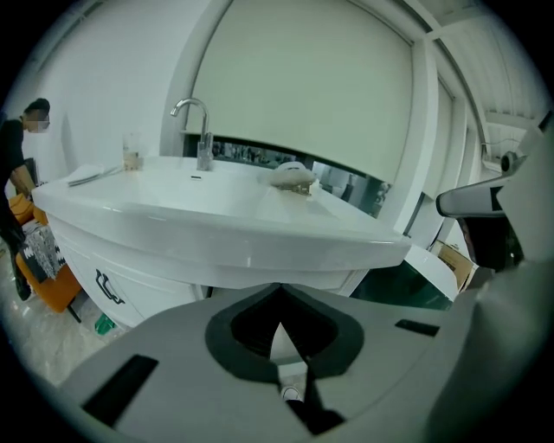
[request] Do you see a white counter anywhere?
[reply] yep
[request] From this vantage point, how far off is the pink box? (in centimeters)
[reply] I don't see the pink box anywhere in the frame.
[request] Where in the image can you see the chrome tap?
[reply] x=204, y=153
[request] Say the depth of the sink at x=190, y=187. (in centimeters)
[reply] 41.7 centimetres
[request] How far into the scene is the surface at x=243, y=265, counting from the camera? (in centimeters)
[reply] 13.7 centimetres
